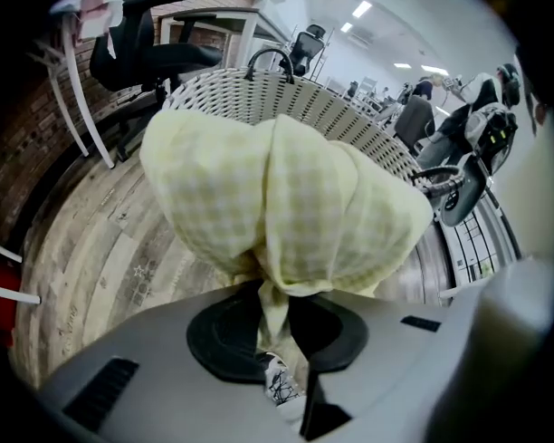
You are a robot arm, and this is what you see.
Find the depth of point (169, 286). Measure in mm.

304 mm

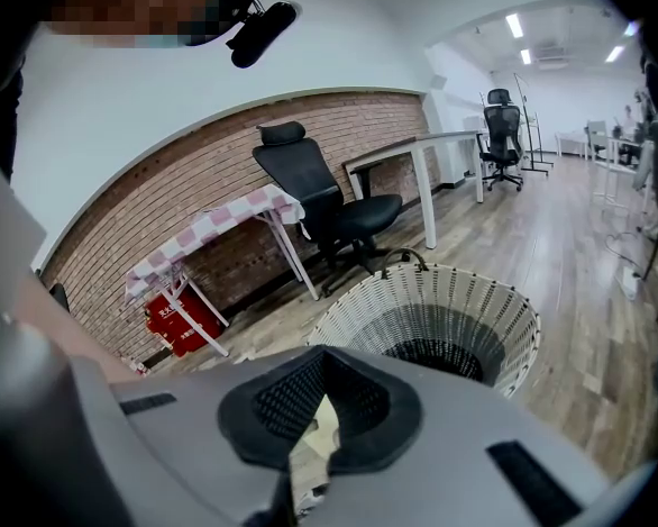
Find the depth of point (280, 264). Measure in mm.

1415 mm

